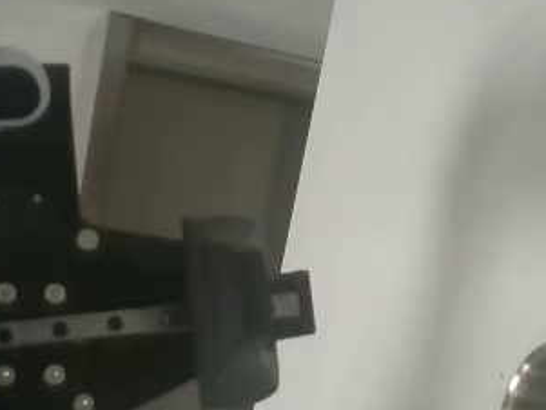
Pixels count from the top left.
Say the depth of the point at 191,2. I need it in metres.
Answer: 0.84 metres
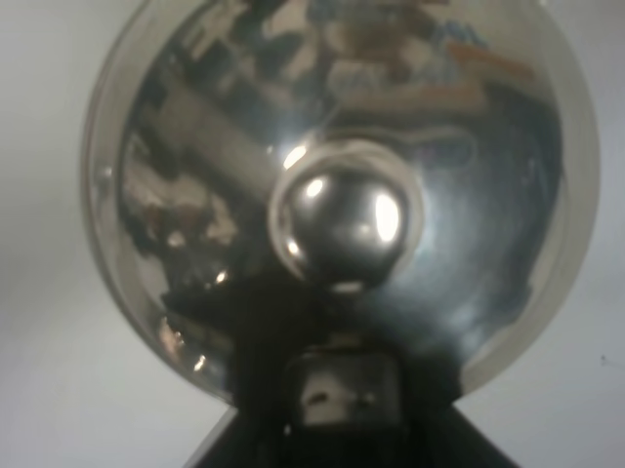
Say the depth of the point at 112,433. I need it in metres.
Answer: 0.31 metres
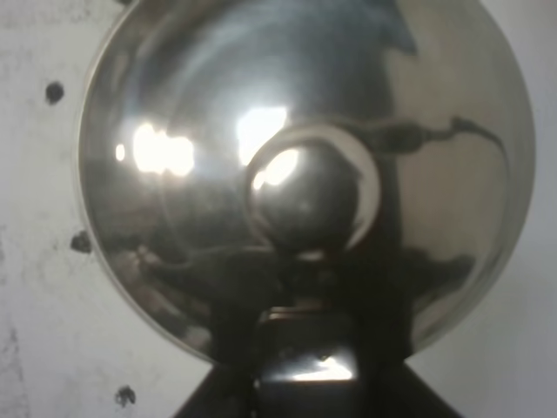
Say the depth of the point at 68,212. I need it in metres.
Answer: 0.25 metres
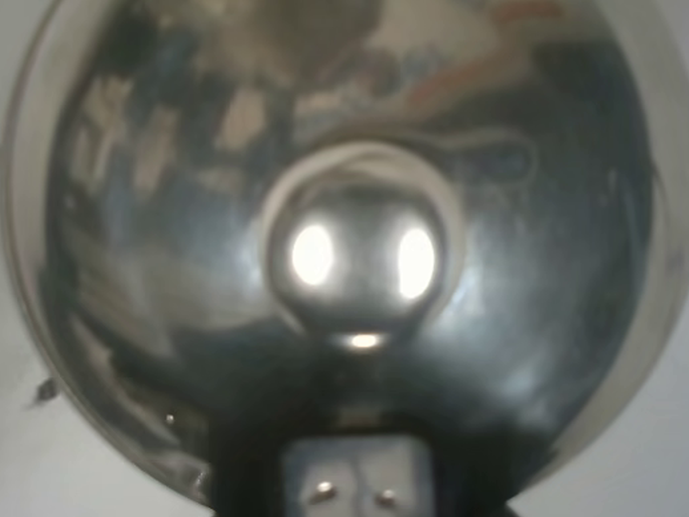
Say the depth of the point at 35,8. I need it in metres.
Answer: 0.18 metres
